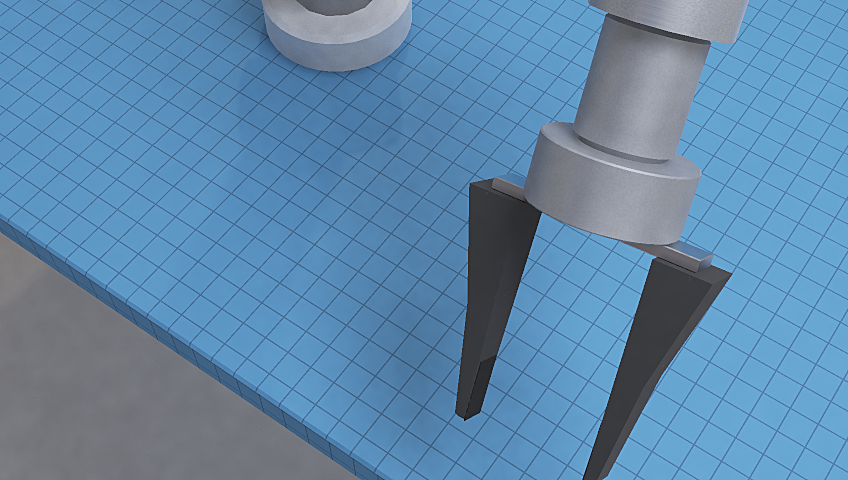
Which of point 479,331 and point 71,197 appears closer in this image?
point 479,331

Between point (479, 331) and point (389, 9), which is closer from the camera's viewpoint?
point (479, 331)

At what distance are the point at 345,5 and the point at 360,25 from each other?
0.016 meters

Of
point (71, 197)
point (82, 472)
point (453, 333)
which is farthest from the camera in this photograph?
point (82, 472)

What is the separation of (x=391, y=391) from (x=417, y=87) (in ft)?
0.750

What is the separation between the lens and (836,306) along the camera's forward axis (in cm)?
68.6

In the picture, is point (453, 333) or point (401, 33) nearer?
point (453, 333)

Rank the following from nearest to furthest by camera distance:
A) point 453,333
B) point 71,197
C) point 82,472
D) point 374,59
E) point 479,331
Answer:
point 479,331, point 453,333, point 71,197, point 374,59, point 82,472

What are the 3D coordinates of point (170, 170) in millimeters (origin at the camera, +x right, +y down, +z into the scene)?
(-164, -45, 746)

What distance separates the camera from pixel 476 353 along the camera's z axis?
523 mm

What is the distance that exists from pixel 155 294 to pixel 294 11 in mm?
217

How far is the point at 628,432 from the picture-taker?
502 mm

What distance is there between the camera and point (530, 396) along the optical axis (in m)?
0.655

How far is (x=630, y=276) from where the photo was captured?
0.699 metres

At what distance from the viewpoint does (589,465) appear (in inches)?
19.72

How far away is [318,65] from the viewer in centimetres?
78.3

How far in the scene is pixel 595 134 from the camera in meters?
0.462

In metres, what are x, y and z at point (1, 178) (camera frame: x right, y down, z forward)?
(-0.273, -0.040, 0.743)

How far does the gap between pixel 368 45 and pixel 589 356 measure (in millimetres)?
261

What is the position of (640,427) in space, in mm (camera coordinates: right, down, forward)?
(121, 105, 644)

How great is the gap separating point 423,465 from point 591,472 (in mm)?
152

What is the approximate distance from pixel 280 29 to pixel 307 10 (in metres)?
0.022

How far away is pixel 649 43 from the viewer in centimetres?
44.5
